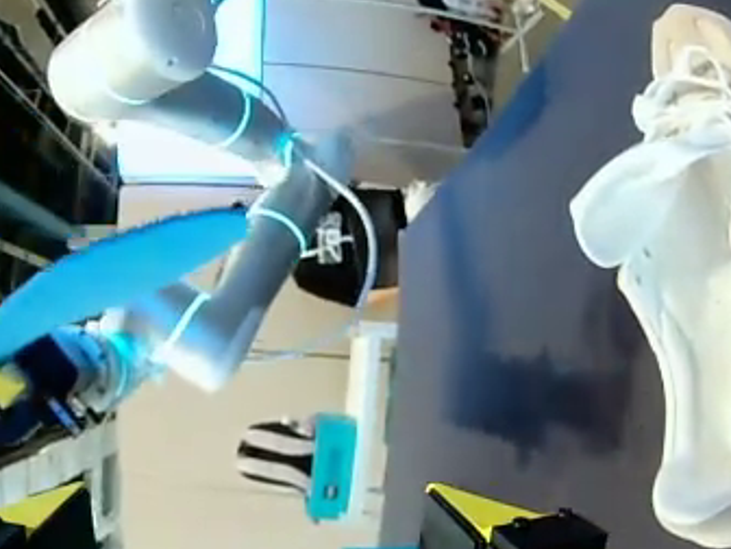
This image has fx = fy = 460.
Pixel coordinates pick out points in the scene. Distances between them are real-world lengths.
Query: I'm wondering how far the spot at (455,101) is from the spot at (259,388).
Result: It comes to 1.95 m.
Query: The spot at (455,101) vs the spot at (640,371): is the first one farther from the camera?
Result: yes
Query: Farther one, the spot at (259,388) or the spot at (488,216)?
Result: the spot at (259,388)
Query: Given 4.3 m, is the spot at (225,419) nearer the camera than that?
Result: yes
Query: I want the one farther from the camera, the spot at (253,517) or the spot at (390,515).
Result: I think the spot at (253,517).
